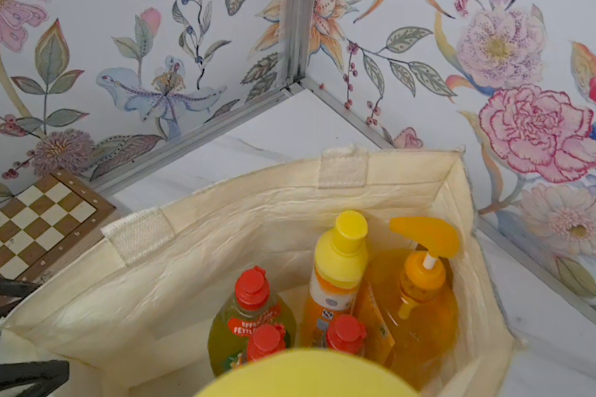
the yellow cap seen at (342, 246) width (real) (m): 0.046
